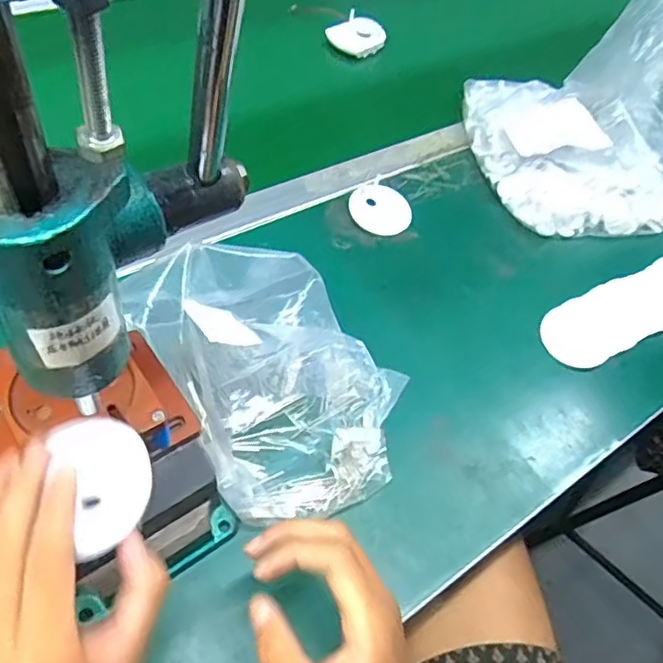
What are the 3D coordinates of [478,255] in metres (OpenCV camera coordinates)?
(0.149, -0.077, 0.604)

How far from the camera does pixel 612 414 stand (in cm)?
53.0

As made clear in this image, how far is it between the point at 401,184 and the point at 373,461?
1.073ft

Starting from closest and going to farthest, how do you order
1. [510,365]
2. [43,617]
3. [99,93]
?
1. [99,93]
2. [43,617]
3. [510,365]

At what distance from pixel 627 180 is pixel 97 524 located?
0.630 metres

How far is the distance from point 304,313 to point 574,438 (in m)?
0.245

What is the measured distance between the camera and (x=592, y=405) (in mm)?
518

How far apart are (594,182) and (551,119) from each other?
0.087 metres

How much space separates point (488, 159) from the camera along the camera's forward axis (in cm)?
66.6

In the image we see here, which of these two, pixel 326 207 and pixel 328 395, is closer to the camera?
pixel 328 395

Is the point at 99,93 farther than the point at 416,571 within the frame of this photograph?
No

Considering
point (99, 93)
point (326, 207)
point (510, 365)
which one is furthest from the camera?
point (326, 207)

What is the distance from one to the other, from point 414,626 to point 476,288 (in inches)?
13.06

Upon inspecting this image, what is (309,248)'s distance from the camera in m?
0.555

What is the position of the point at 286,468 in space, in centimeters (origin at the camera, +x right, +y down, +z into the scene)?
(-3.2, 9.9, 43.0)

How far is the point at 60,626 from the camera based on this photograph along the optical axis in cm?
24.2

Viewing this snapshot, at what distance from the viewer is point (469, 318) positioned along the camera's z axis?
21.68 inches

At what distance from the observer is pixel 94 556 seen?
26.4 centimetres

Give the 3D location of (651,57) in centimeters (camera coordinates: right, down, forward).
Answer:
(32.8, -28.1, 61.2)

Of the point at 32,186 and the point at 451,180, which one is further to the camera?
the point at 451,180

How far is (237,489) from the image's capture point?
1.290 ft

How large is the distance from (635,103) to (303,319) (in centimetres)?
44.8

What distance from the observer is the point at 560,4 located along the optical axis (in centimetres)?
135.9
